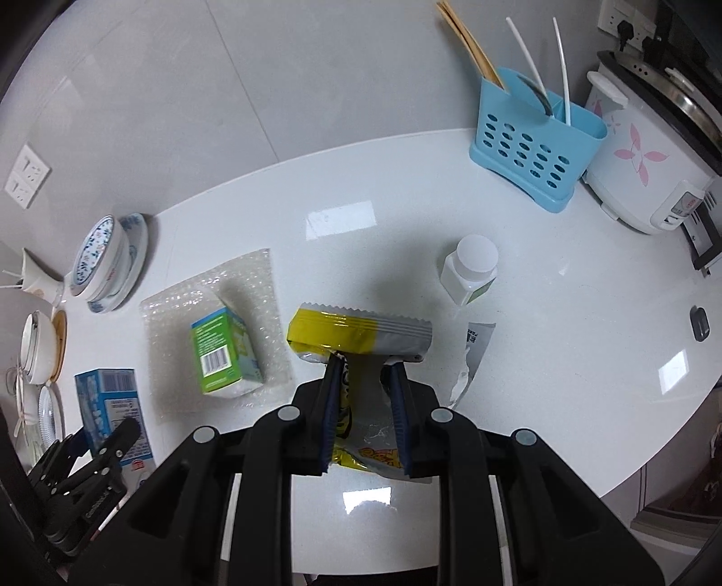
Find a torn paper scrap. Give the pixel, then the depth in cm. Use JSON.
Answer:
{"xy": [474, 356], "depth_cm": 25.0}

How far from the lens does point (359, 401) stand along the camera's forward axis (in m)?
0.113

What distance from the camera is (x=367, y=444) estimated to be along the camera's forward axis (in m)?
0.108

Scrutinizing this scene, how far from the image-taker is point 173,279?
33.5 cm

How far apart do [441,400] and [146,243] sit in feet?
1.578

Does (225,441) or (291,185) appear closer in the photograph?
(225,441)

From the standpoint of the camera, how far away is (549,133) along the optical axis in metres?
0.215

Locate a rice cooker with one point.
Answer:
(650, 158)

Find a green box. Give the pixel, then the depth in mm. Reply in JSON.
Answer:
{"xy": [224, 354], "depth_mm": 223}

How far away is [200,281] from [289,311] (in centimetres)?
14.0

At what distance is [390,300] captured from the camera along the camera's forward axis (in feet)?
0.926

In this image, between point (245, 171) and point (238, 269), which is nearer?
point (238, 269)

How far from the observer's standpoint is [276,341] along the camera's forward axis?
0.915 ft

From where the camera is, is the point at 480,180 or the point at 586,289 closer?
the point at 586,289

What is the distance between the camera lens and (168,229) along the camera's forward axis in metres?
0.376

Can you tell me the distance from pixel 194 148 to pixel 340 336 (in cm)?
38.7

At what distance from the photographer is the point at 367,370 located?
116 mm

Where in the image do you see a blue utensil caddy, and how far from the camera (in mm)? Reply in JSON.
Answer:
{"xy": [535, 158], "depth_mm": 258}

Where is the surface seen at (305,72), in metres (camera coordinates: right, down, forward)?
(-0.076, -0.270, 0.254)

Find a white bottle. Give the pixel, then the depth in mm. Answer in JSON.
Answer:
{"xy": [472, 266], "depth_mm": 213}

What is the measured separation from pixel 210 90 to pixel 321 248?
0.261 meters

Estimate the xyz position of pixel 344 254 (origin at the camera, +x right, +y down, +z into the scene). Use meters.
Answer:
(-0.027, -0.044, 0.309)
